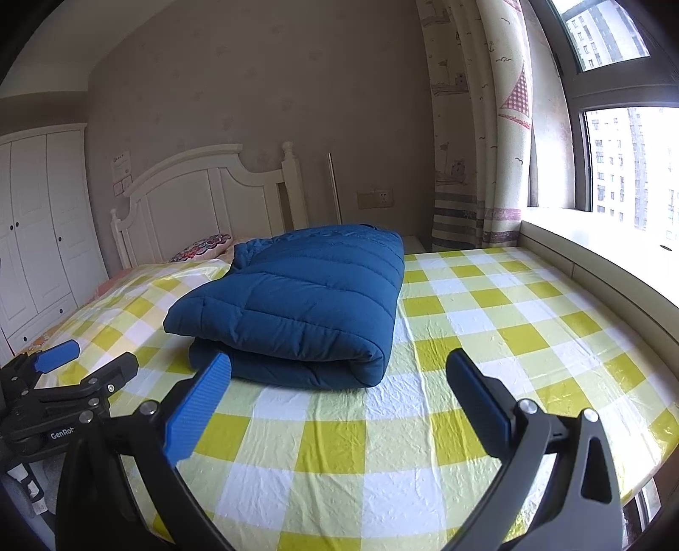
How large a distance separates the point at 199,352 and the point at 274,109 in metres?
1.292

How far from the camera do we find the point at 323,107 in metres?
1.114

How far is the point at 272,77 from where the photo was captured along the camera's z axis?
3.473 ft

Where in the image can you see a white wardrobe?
[37,229]

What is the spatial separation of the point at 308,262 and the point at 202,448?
0.249m

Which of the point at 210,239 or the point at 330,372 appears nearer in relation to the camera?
the point at 330,372

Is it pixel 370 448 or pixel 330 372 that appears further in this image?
pixel 330 372

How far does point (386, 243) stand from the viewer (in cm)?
44.0

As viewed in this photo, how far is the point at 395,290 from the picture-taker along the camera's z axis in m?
0.323

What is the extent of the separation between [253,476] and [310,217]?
126.1cm

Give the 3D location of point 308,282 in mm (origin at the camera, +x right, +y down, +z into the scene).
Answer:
(-34, 4, 288)

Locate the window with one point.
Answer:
(628,161)

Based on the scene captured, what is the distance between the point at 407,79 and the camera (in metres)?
1.005

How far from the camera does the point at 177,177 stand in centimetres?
127.4

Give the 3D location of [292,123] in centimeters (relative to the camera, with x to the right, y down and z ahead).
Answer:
(-23.9, -79.2, 115.7)

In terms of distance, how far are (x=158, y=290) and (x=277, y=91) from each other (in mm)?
1164

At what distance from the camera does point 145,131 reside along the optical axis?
1.200 metres

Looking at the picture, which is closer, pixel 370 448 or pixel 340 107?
pixel 370 448

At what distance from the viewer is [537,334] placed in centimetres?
27.5
